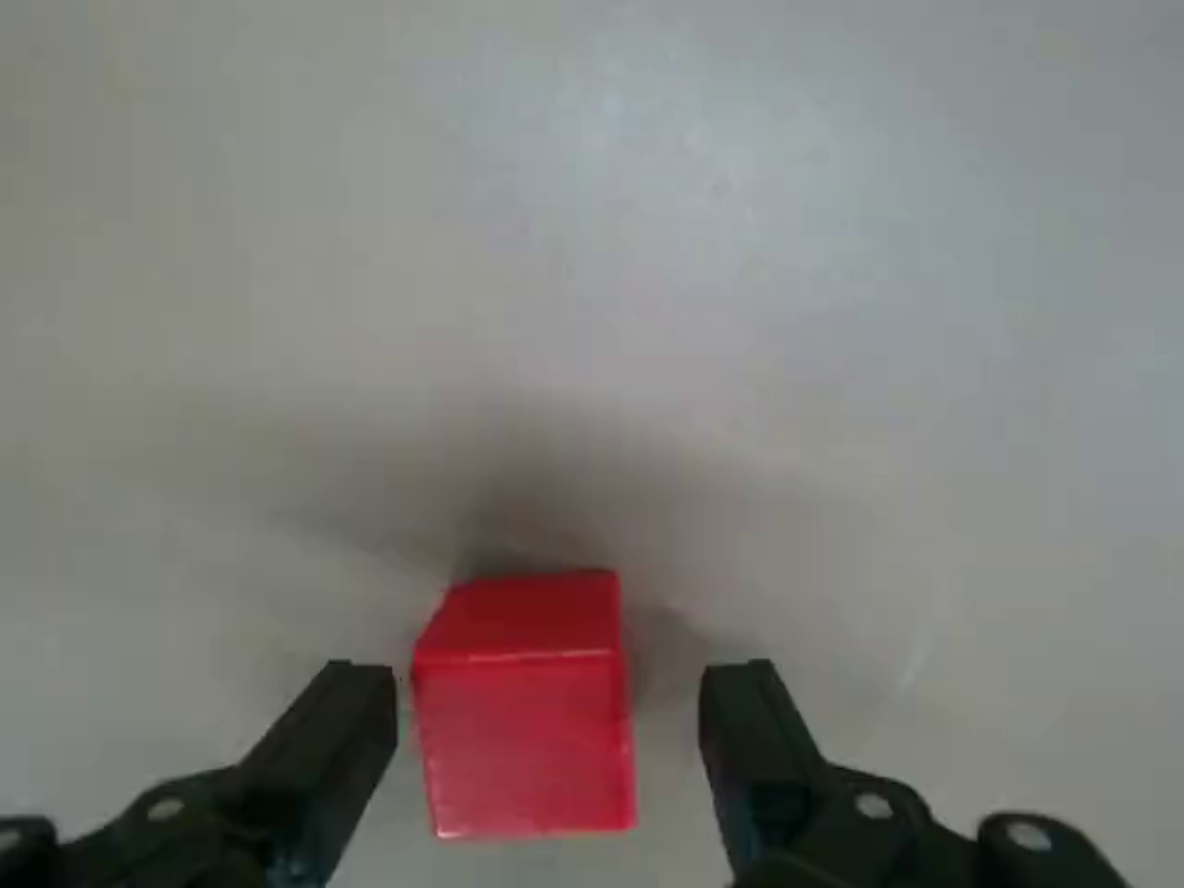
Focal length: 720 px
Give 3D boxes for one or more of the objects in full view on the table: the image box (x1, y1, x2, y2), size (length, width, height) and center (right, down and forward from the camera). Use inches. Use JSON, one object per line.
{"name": "red cube", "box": [413, 572, 635, 838], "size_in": [1.8, 1.8, 2.1], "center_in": [-0.6, 2.4, 7.2]}

